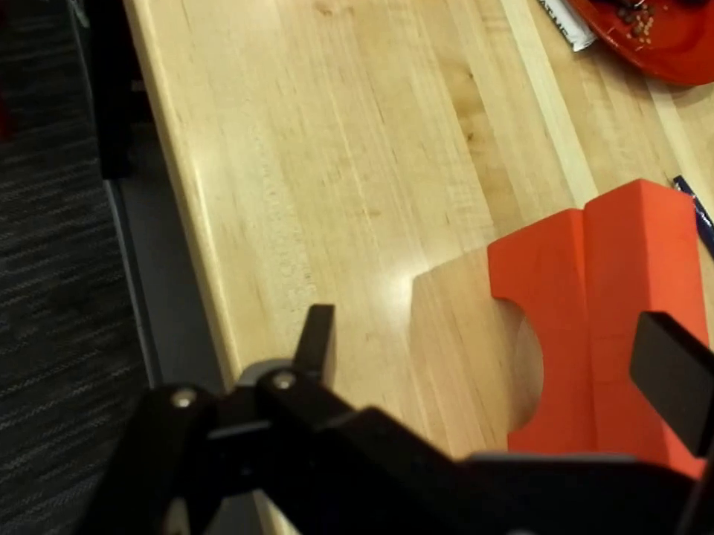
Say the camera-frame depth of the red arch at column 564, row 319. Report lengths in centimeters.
about 28.1 cm
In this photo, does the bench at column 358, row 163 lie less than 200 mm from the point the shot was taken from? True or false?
false
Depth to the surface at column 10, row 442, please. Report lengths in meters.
about 1.097 m
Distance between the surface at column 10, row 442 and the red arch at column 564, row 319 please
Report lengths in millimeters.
about 1171 mm
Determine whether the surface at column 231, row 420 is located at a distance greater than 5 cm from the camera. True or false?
true
